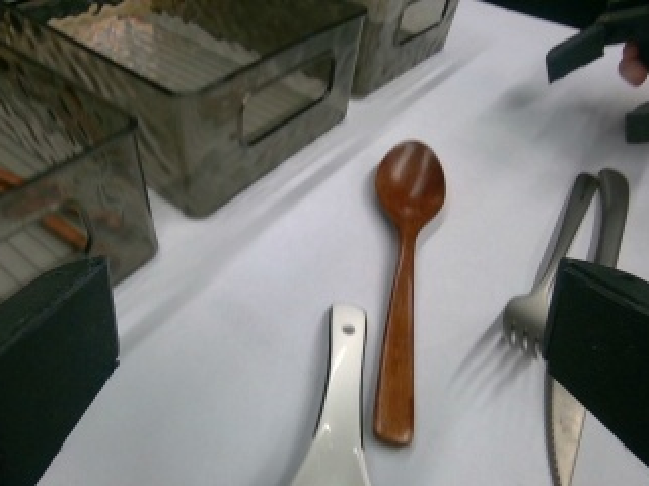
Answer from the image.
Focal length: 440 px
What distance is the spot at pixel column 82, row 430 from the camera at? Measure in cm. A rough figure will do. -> 16 centimetres
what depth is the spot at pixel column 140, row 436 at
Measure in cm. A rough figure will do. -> 16 centimetres
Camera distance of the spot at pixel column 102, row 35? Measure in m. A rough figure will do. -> 0.37 metres
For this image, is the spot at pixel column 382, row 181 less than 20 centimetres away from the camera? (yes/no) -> no
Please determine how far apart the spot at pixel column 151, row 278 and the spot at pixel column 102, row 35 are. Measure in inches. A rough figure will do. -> 11 inches
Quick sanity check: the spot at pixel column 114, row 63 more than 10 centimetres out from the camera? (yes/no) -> yes
